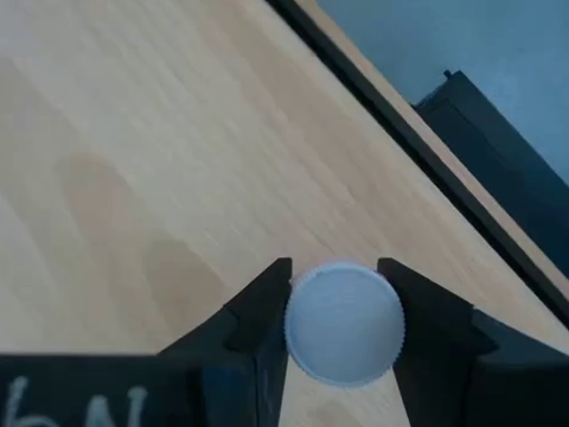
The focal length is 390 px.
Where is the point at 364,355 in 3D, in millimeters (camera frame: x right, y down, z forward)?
(18, 31, 84)

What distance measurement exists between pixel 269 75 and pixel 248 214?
0.058 m

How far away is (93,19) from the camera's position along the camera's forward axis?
0.156m

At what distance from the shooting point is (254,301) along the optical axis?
0.077 meters

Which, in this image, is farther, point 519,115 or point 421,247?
point 519,115

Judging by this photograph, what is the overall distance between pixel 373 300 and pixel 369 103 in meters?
0.107

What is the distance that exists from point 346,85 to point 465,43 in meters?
1.127

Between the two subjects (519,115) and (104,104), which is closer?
(104,104)

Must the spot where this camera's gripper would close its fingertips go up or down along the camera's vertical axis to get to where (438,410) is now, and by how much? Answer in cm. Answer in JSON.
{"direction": "down", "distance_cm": 1.8}

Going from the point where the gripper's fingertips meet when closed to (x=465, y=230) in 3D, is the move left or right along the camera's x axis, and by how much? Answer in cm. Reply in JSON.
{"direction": "right", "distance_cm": 6.2}

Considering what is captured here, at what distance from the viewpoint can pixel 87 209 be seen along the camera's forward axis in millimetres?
153

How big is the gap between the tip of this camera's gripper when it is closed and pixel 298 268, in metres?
0.048

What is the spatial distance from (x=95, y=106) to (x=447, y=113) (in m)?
0.516

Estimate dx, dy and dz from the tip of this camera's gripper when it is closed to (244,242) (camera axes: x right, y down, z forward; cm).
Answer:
(-3.0, -0.6, 4.6)

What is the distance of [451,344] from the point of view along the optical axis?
63 mm

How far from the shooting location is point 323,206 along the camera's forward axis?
157 millimetres

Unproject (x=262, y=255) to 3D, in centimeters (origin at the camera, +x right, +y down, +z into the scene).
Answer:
(-0.9, 1.7, 15.5)

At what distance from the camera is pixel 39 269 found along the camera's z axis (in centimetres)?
15.1

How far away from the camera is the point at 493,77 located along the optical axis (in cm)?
108.1

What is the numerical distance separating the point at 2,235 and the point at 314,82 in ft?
0.449

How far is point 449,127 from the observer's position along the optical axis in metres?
0.549

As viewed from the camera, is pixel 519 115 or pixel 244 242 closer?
pixel 244 242

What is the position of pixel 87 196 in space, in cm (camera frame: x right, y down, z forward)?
(-7.7, -0.7, 15.3)

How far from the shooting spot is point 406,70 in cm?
104.8

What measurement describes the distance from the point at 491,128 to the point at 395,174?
48.5cm
